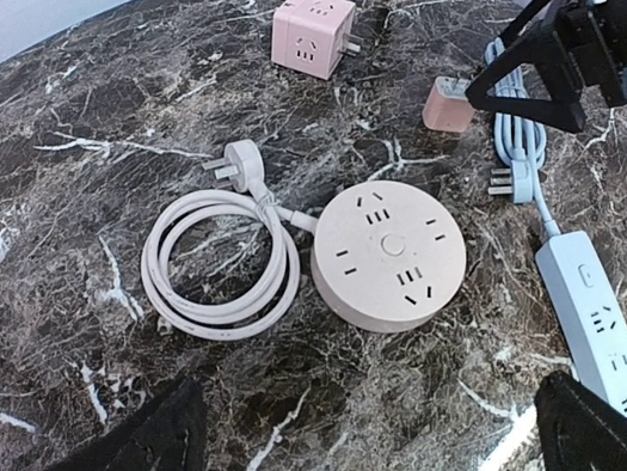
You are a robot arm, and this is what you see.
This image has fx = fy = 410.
The lateral and vertical move bringing the gripper in line with the pink plug at [312, 22] is 2.0 inches left and 3.2 inches up.
The approach-axis offset between the TCP and the pink plug at [312, 22] is 11.7 inches.
